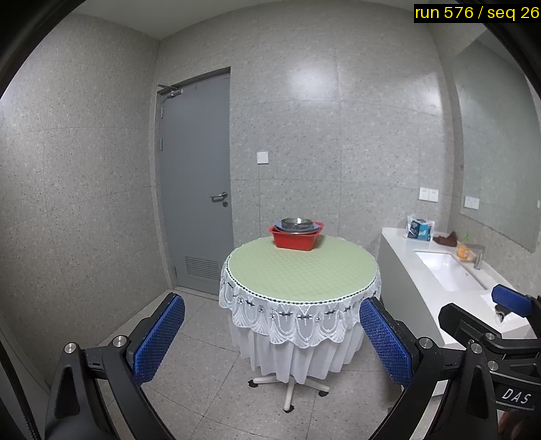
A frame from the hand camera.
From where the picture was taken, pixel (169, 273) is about 7.1 feet away.
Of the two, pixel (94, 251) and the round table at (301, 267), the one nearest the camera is the round table at (301, 267).
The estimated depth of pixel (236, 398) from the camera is 3.7 feet.
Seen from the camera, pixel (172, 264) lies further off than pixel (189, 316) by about 1.0 feet.
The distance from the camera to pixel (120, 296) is 5.4 feet.
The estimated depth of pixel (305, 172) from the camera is 5.0 feet.
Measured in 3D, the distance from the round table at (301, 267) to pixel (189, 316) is 4.5 feet.
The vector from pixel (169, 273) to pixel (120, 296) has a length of 2.0 feet.
